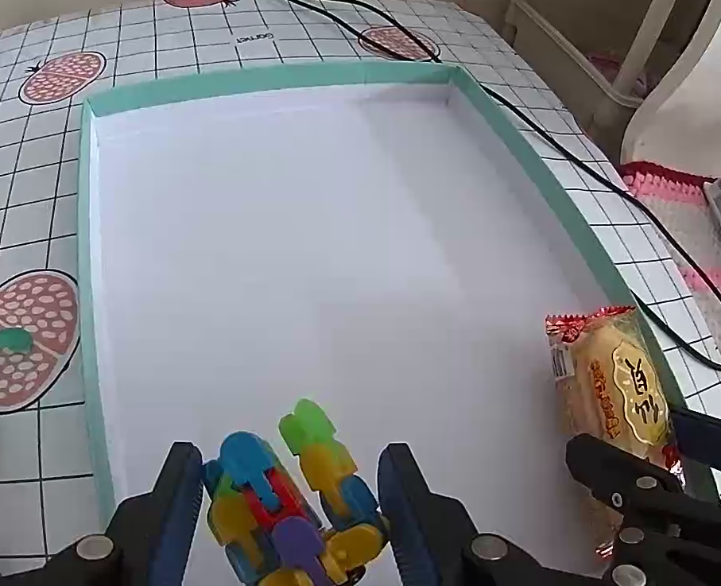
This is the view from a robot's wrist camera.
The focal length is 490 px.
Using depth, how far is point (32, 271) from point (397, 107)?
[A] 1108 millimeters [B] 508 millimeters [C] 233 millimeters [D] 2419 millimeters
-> C
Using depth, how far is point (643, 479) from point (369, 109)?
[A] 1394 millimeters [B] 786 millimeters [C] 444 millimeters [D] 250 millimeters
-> D
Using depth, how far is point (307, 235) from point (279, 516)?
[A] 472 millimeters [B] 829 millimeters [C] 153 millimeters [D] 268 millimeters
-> C
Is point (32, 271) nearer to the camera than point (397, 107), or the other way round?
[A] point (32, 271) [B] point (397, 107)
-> A
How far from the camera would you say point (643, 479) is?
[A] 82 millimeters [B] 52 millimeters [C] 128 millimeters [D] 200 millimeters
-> C
